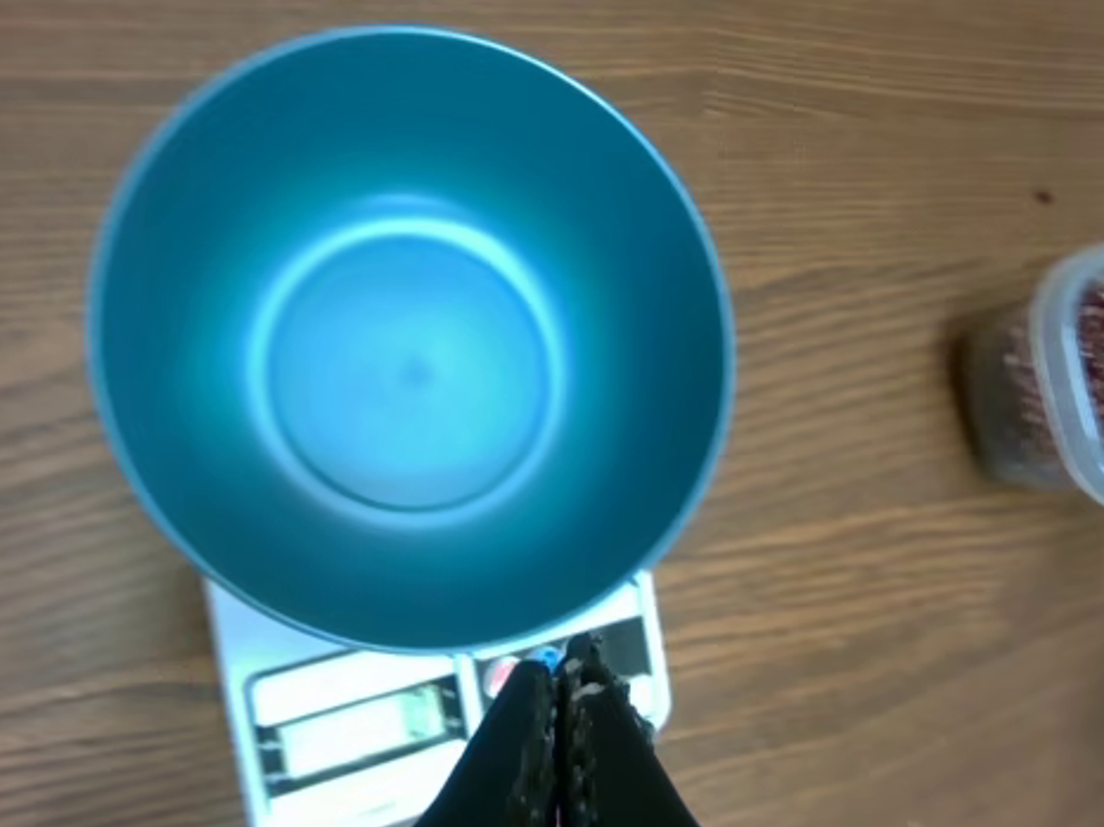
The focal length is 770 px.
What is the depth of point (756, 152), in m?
0.370
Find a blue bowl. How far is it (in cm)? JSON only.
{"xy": [411, 328], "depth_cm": 26.1}
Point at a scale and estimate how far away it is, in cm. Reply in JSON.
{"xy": [354, 721], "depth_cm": 25.6}
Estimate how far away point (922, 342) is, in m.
0.387
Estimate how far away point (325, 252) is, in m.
0.250
